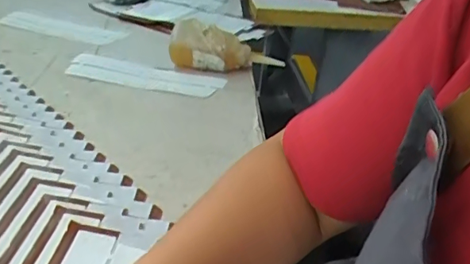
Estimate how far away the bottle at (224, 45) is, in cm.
68.0
